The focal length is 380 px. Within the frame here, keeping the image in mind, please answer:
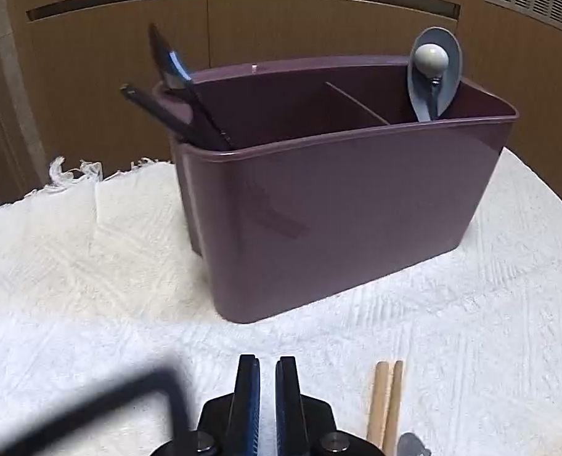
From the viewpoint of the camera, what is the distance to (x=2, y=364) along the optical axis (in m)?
0.163

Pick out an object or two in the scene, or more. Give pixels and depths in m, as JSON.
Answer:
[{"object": "grey spoon", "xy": [453, 76], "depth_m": 0.213}, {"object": "white cloth", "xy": [57, 293], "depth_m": 0.203}, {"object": "purple caddy", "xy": [334, 220], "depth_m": 0.170}, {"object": "small black shovel-shaped utensil", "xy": [62, 426], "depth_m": 0.143}]

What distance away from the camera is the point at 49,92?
0.765 meters

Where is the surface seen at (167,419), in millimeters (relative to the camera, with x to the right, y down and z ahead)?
(-52, 87, 153)

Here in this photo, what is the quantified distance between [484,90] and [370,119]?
94 millimetres

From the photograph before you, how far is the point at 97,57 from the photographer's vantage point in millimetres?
697

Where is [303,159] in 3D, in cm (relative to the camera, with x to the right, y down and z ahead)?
(0.8, -2.5, 13.9)

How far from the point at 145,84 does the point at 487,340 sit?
77.3cm

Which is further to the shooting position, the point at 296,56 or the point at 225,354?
the point at 296,56

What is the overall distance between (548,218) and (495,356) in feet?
0.585

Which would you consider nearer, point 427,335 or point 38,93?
point 427,335

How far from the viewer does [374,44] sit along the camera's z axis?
1.991 ft

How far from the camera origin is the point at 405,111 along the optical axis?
23.9 centimetres

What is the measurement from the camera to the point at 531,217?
28.2cm

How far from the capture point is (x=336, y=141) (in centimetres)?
13.9

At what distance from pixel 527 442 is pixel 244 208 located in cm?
18.4

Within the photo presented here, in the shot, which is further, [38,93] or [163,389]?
[38,93]

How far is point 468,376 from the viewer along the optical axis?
17.5cm
